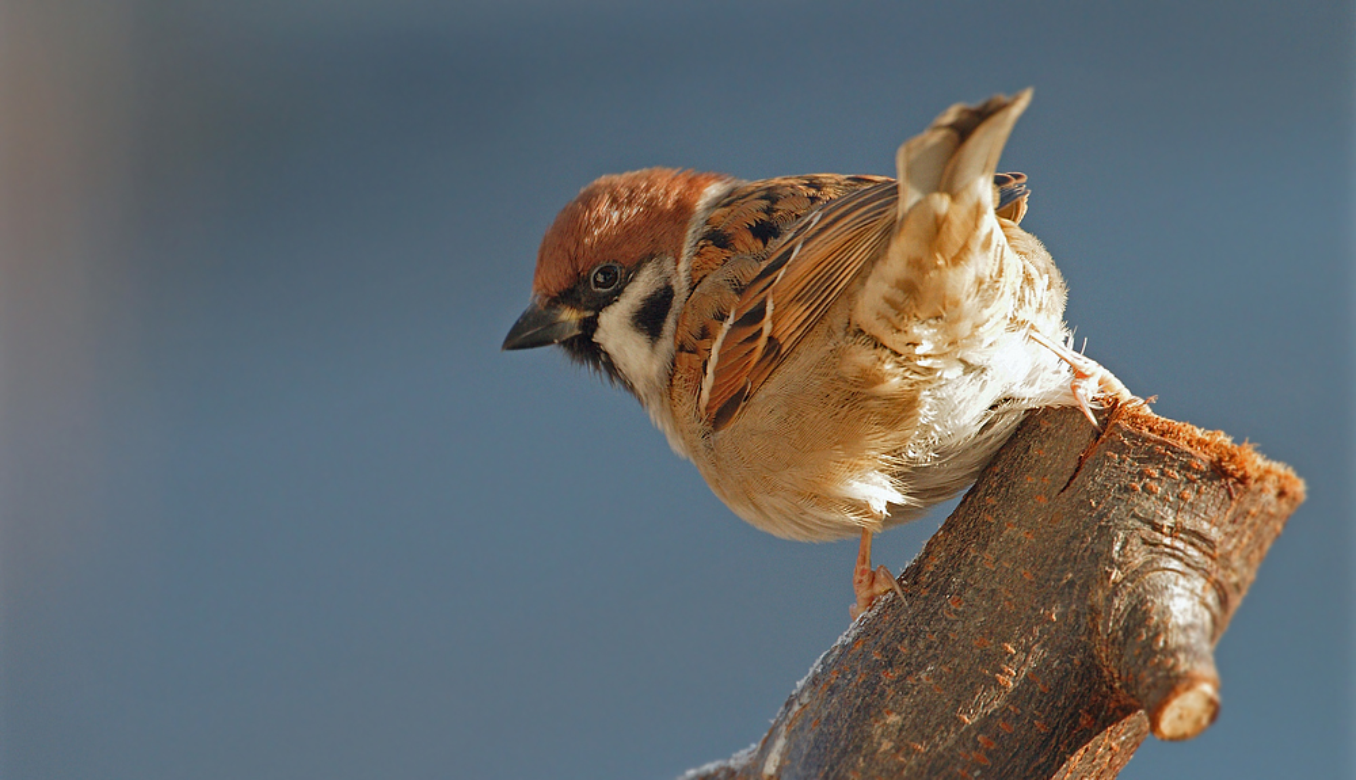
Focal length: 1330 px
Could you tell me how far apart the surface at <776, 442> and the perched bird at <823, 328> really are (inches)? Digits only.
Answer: 0.8
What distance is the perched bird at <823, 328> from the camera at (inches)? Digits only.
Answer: 7.2
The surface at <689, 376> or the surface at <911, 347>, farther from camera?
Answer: surface at <689, 376>
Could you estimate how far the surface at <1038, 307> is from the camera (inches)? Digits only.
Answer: 7.3
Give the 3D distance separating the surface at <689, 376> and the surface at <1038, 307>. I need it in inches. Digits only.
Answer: 2.2
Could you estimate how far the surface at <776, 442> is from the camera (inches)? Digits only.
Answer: 7.6
